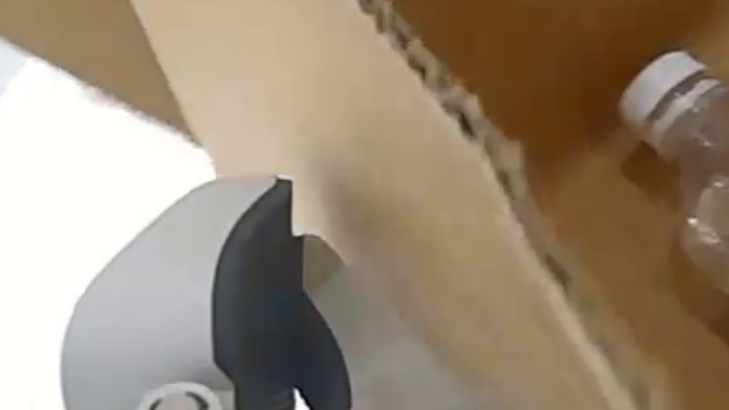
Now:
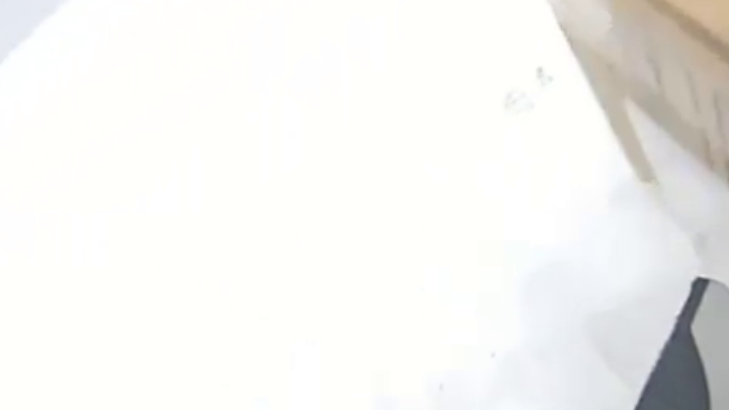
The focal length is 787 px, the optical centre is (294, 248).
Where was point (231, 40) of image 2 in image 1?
[135, 150]
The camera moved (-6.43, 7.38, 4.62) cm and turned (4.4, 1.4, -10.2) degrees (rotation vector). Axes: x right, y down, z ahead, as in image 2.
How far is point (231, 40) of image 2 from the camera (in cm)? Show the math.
In image 1: (135, 150)
Lens distortion: small
Without the rotation = (135, 150) rotated by (-4.4, -1.4, 10.2) degrees = (131, 182)
Disparity in y = 182 − 40 = 142 px
Pixels from centre = 182 − 248 = -66 px
Depth = (focal length × move down − pixels from centre × move ahead) / disparity = (787 × 7.38 − (-66) × 4.62) / 142 = (5808.06 − (-304.92)) / 142 = 6112.98 / 142 = 43.0 cm
